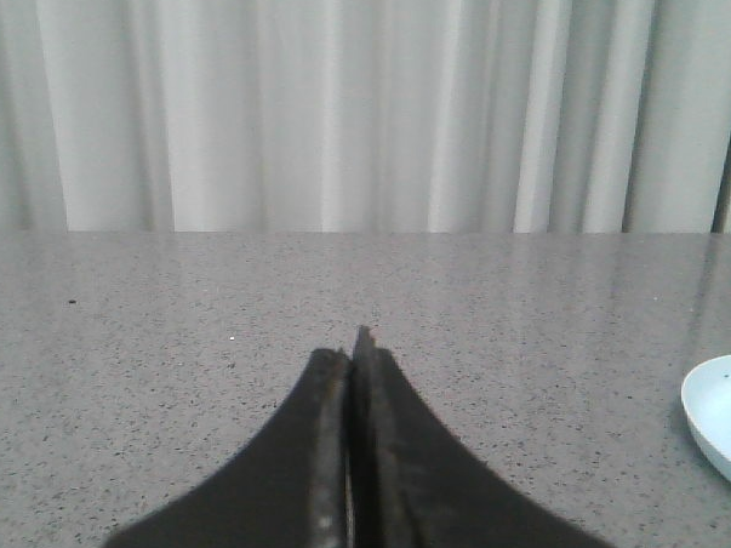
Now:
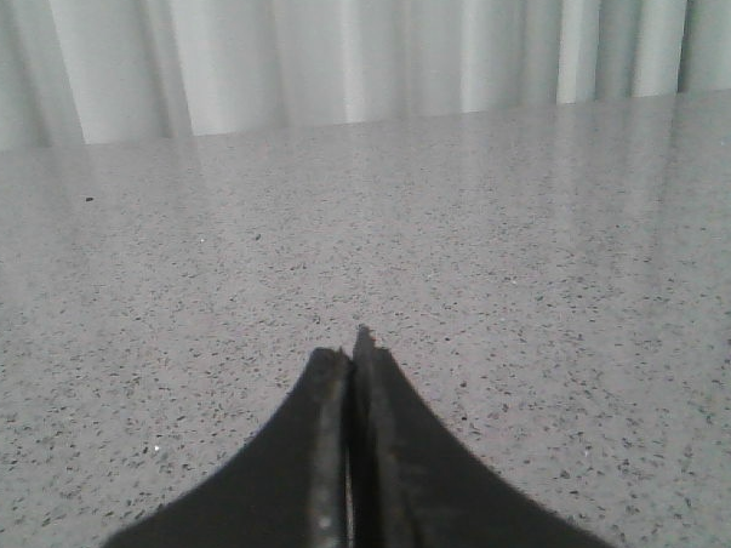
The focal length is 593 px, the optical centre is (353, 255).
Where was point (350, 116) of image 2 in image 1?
[325, 227]
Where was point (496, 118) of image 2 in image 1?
[458, 243]
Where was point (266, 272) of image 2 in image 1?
[236, 406]
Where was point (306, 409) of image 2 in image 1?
on the gripper
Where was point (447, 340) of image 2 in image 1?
hidden
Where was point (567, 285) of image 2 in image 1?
[507, 450]
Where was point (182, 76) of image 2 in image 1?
[170, 176]
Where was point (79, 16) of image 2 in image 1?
[79, 114]
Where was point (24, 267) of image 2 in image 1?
[5, 377]
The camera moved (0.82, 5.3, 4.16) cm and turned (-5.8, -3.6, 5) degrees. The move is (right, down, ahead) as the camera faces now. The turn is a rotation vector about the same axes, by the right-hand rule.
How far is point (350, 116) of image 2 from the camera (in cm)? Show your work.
In image 1: (325, 227)
Lens distortion: small
Corrected for the turn = (325, 227) rotated by (5.8, 3.6, -5) degrees = (357, 167)
Parallax in y = 167 − 116 = 51 px
Pixels from centre = 167 − 255 = -88 px
Depth = (focal length × move down − pixels from centre × move ahead) ÷ parallax = (593 × 5.3 − (-88) × 4.16) ÷ 51 = (3142.9 − (-366.08)) ÷ 51 = 3508.98 ÷ 51 = 68.8 cm
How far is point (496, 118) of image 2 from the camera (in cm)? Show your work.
In image 1: (458, 243)
Lens distortion: small
Corrected for the turn = (458, 243) rotated by (5.8, 3.6, -5) degrees = (494, 171)
Parallax in y = 171 − 118 = 53 px
Pixels from centre = 171 − 255 = -84 px
Depth = (focal length × move down − pixels from centre × move ahead) ÷ parallax = (593 × 5.3 − (-84) × 4.16) ÷ 53 = (3142.9 − (-349.44)) ÷ 53 = 3492.34 ÷ 53 = 65.9 cm
